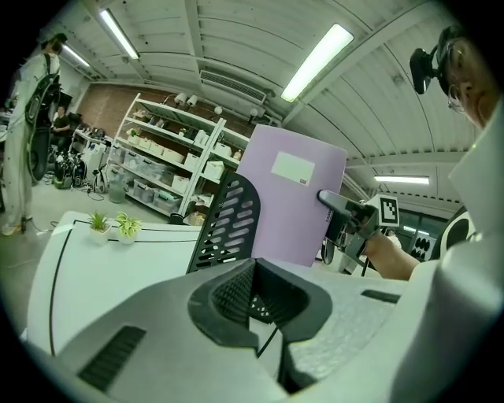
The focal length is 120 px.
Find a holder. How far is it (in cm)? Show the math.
Position in the image: (228, 223)
Opposite edges: (205, 220), (255, 238)
Span in pixels = sqrt((255 - 205)**2 + (238 - 220)**2) = 53 px
True span ~ 11.9 cm
Distance from the camera = focal length * true span / span in pixels = 120 * 11.9 / 53 = 26.9 cm
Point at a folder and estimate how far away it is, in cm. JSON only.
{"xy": [294, 208], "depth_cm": 23.9}
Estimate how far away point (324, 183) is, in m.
0.230
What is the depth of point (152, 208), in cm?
195.7
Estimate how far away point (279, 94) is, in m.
1.771
